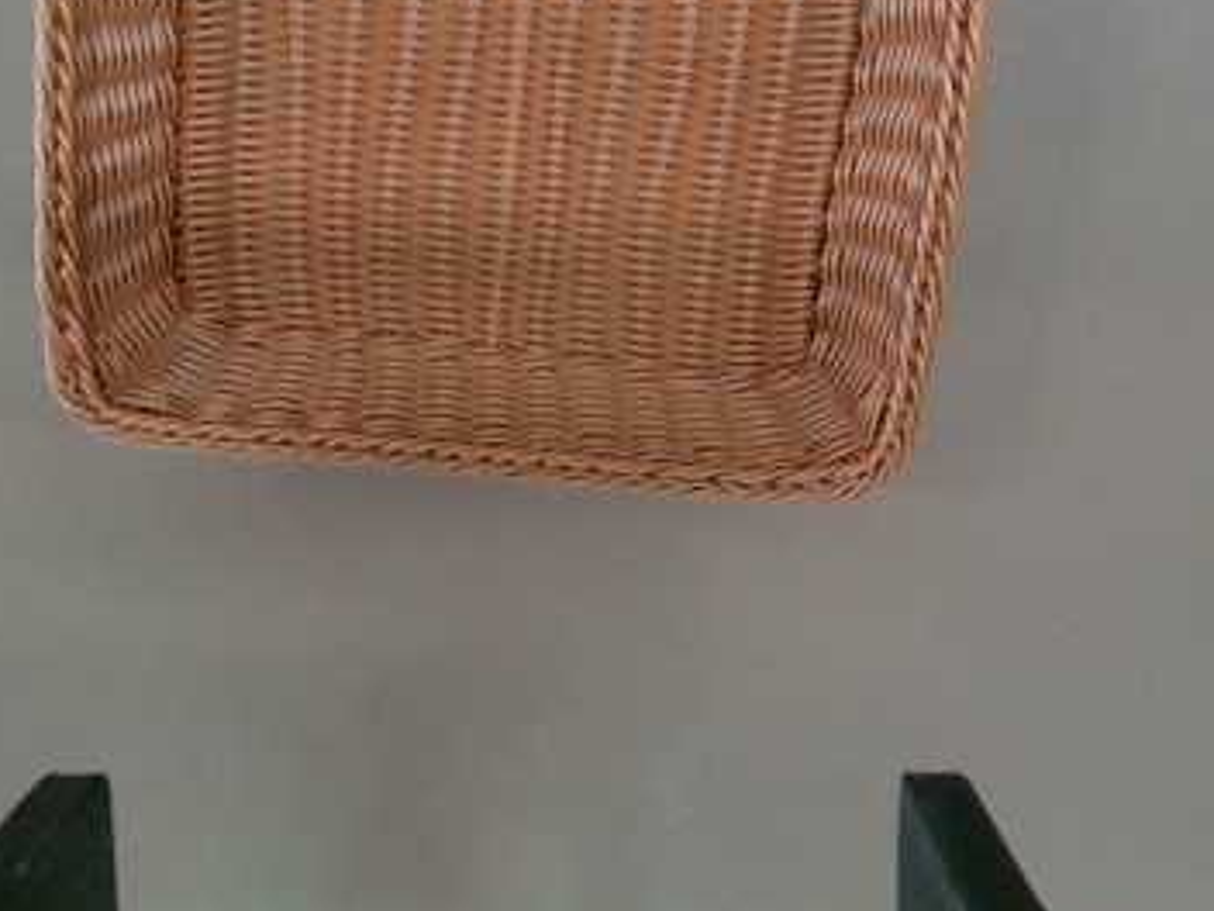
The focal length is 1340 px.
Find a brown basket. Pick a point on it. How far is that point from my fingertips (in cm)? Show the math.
Where the fingertips would meet: at (509, 803), depth: about 16.4 cm
Brown basket: at (488, 146), depth: about 55.4 cm
Ahead = object depth - fingertip depth = 55.4 - 16.4 = 39.0 cm
Right of the fingertips: about -3.3 cm
Down from the fingertips: about -12.5 cm
Distance = sqrt(ahead^2 + right^2 + down^2) = sqrt(39.0^2 + (-3.3)^2 + (-12.5)^2) = 41.1 cm
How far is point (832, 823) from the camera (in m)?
0.66
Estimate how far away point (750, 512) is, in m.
0.61
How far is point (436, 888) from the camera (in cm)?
65.6
